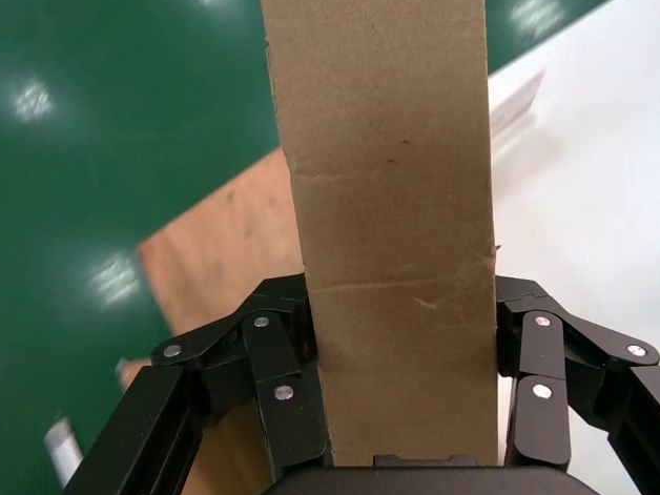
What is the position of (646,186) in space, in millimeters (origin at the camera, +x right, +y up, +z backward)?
(373, 72, -510)

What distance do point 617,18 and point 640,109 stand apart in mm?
115

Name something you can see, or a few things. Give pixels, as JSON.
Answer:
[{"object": "small box", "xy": [390, 203]}]

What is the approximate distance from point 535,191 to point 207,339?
51.1cm

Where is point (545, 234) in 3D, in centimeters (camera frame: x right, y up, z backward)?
(26.0, 1.5, -53.1)

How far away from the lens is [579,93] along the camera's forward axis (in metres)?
0.531

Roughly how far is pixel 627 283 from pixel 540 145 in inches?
7.59

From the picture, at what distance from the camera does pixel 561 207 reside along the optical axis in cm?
52.9

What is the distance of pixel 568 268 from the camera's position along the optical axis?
1.724ft

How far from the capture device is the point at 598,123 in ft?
1.724

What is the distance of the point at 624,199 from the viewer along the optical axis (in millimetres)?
515

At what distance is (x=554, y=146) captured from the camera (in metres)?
0.534

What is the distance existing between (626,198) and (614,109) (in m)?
0.107

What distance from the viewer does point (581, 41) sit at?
531mm

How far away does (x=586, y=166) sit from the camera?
525mm
